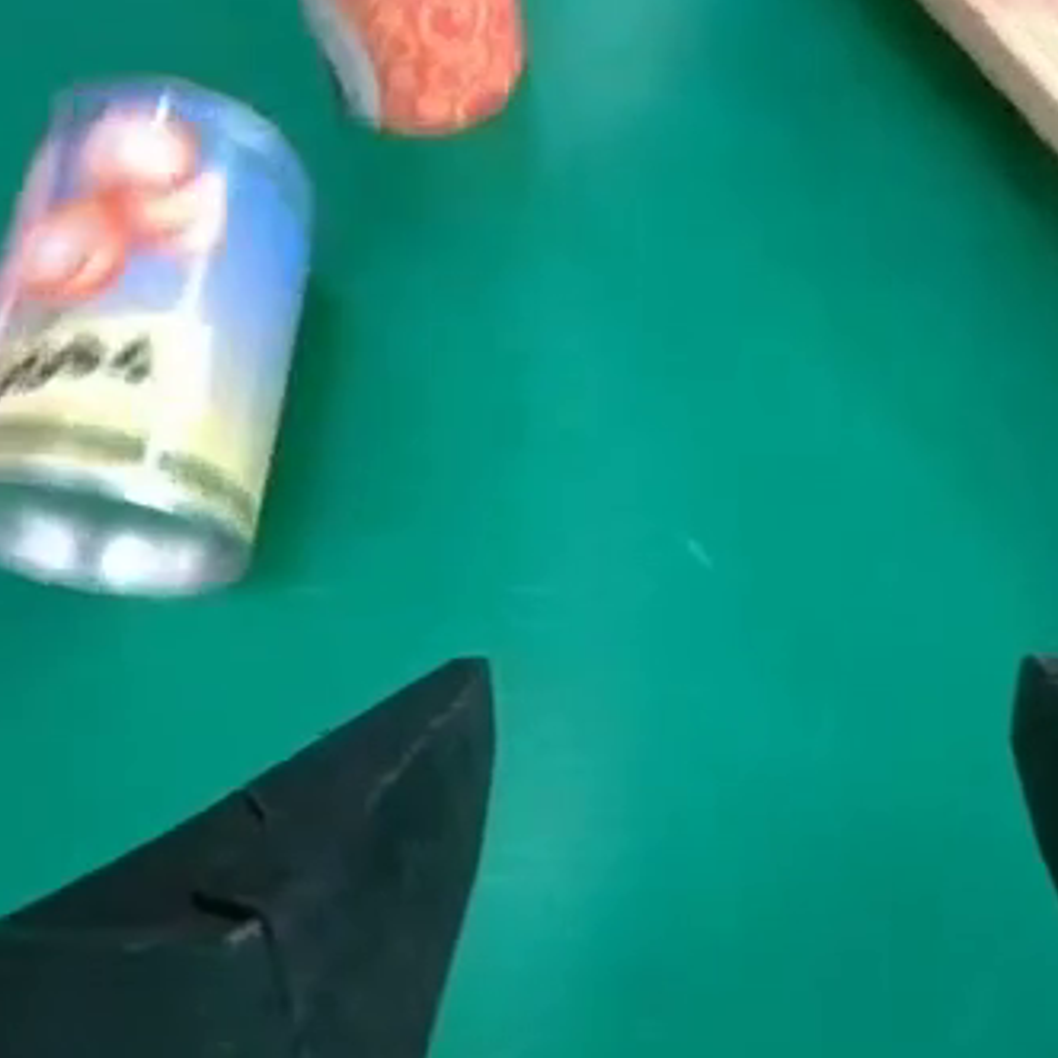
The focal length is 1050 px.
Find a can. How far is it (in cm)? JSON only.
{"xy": [100, 452], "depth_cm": 20.8}
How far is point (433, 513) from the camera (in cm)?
27.2
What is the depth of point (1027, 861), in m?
0.24
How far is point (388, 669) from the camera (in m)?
0.26
